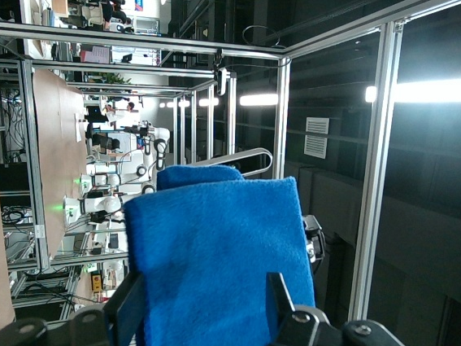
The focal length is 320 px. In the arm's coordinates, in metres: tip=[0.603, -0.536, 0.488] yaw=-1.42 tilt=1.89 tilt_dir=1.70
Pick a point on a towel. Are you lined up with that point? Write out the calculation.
Towel: pixel (223, 257)
Where the gripper would land if lowered straight down: left of the image
Offset right in the image ≈ 0.005 m
Offset up in the image ≈ -0.023 m
Image right, in the arm's axes = (cos(yaw), sin(yaw)) = (cos(-1.42), sin(-1.42)) = (0.150, -0.989)
Image up, in the arm's axes = (-sin(yaw), cos(yaw)) = (0.989, 0.150)
Move = offset right × image right + offset up × image up = 0.005 × (0.150, -0.989) + (-0.023) × (0.989, 0.150) = (-0.022, -0.008) m
New position = tip + move = (0.603, -0.536) + (-0.022, -0.008) = (0.581, -0.544) m
Length of the move = √((-0.022)² + (-0.008)²) = 0.023 m
Lined up (within 0.02 m)? 0.023 ≥ 0.02, so no
